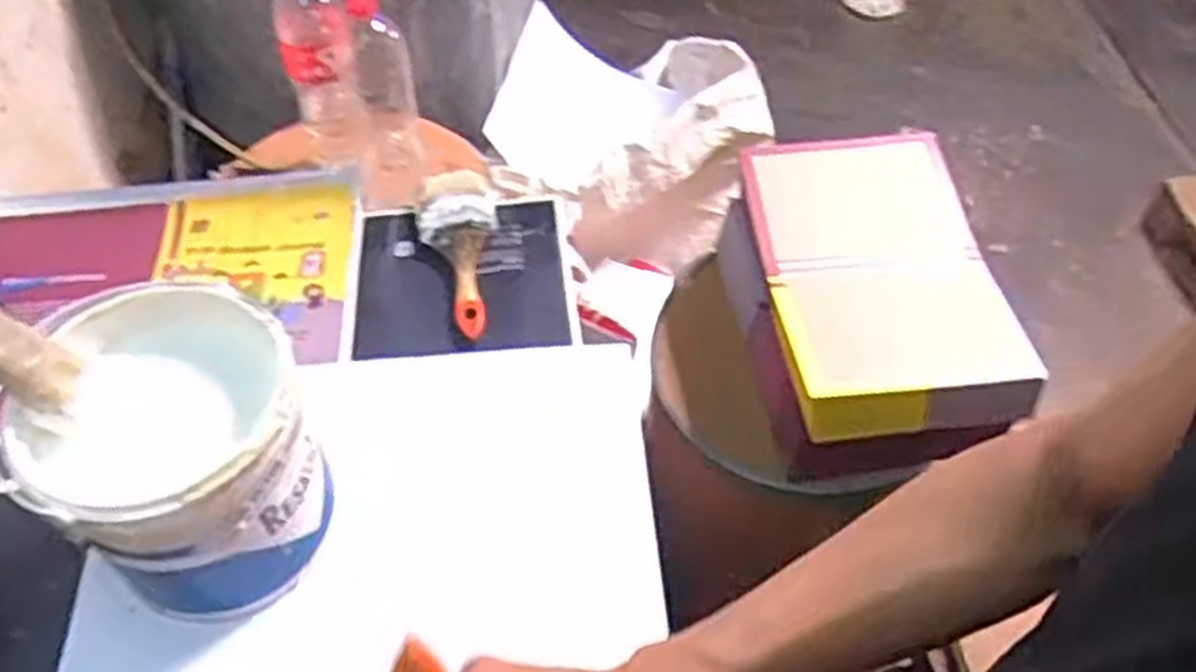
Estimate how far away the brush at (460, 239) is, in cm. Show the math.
Edges: (465, 169), (465, 338)
Physical size across the line of sight: about 16.4 cm
Size in pixels = 338 - 169 = 169 px
Focal length: about 970 px
Depth = focal length * physical size / size in pixels = 970 * 16.4 / 169 = 94.1 cm
